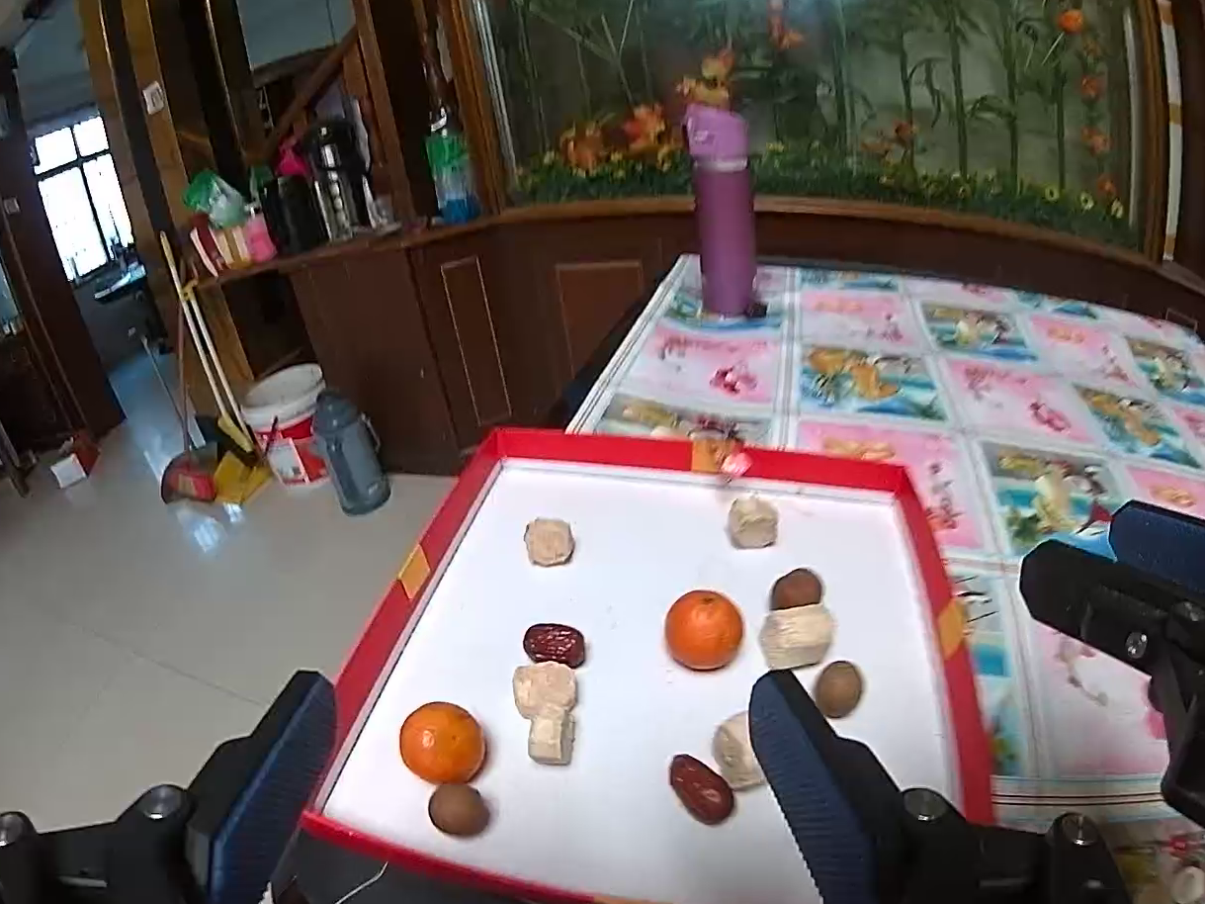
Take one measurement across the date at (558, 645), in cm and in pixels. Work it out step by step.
Actual size ~ 2.8 cm
Opposite edges: (523, 639), (586, 650)
Apparent size = sqrt((586 - 523)**2 + (650 - 639)**2) = 64 px
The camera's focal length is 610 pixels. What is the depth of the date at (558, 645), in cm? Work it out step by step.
Distance from the camera = focal length * actual size / apparent size = 610 * 2.8 / 64 = 26.7 cm
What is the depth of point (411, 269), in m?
1.398
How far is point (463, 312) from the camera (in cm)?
151.7
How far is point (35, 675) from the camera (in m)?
1.340
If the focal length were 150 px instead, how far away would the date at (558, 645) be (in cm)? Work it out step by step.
Distance from the camera = focal length * actual size / apparent size = 150 * 2.8 / 64 = 6.6 cm
